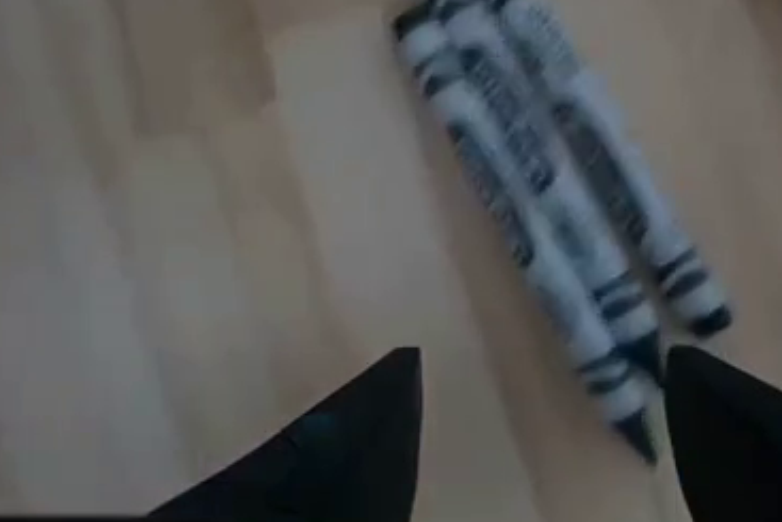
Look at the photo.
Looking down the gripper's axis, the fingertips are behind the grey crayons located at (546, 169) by 23 mm.
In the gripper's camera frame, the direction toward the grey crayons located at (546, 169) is up.
